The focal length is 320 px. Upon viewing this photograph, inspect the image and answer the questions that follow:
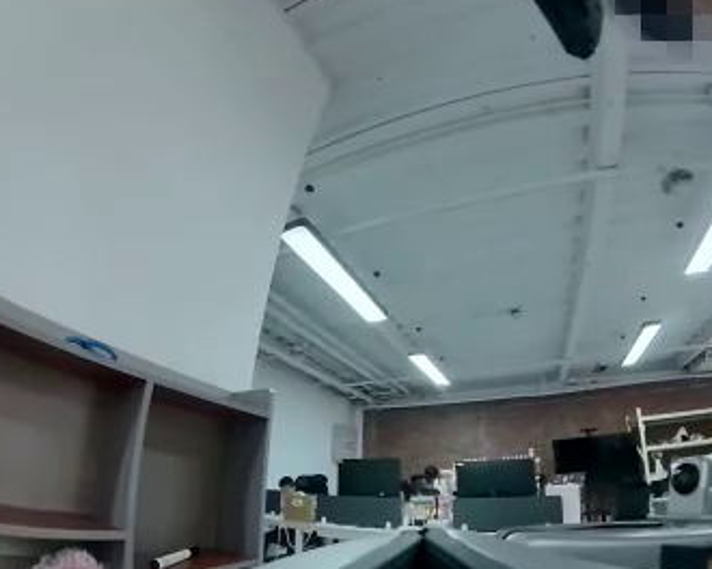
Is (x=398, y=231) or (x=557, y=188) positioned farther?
(x=398, y=231)

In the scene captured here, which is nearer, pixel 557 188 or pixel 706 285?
pixel 557 188

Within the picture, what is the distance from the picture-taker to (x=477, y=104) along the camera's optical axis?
160.9 cm

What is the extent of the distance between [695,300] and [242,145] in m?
4.199

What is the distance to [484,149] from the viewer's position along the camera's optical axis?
5.976 ft

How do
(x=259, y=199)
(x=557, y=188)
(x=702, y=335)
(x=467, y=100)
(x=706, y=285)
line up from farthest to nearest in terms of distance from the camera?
(x=702, y=335)
(x=706, y=285)
(x=557, y=188)
(x=467, y=100)
(x=259, y=199)

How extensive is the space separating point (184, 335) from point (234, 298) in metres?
0.175

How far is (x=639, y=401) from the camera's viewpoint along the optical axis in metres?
3.346

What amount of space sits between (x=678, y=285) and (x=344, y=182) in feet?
10.598

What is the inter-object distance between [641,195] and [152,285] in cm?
265.5

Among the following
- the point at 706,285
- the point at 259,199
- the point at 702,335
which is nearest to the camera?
the point at 259,199

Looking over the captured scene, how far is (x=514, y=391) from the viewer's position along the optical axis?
4.062m

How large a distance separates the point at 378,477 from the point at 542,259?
234.2 cm

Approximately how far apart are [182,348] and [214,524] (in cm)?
36.6

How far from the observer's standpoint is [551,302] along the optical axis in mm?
2929

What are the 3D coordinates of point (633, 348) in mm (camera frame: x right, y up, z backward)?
(3070, -533, -2784)

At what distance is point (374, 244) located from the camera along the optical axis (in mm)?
2614

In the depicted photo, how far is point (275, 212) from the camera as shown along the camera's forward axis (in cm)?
104.2

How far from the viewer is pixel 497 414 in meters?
4.111

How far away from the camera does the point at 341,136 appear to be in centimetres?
186.8

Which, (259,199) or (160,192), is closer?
(160,192)

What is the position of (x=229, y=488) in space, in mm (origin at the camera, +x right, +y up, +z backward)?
(-270, -386, -555)

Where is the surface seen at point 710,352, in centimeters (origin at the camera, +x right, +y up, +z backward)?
(494.3, -58.4, -289.8)
